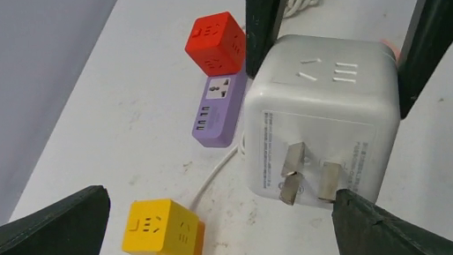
Q1. A graduated filter darkens the photo progressively toward its bottom edge. Which of the plug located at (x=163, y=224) or the purple power strip gets darkened more?
A) the purple power strip B) the plug
A1. B)

Q2. In a selfie-style mirrored version of this photo, is the adapter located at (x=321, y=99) on the left side?
A) no B) yes
A2. B)

Q3. If a function returns true when its first argument is nearer the camera, does `check(the adapter, the purple power strip)` return true?
A) yes B) no
A3. A)

Q4. To carry something from the plug over to the adapter, which direction in the camera image does the arm travel, left or right?
A) left B) right
A4. B)

Q5. Stretching a string straight from the camera to each, which of the plug or the adapter needs more string?
A) the plug B) the adapter
A5. A)

Q6. I want to add a text label beside the plug on its side facing the gripper. Should it go to the right or left of the plug?
A) right B) left
A6. A)

